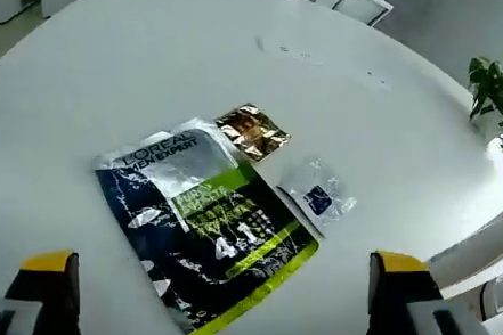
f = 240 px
Measured in 3D, the distance from the black-and-green sachet at pixel <203, 222> to the small gold sachet at pixel <252, 130> is 11 centimeters.
The small gold sachet at pixel <252, 130> is approximately 6 centimeters in width.
In camera coordinates, the black-and-green sachet at pixel <203, 222> has a depth of 17 centimeters.
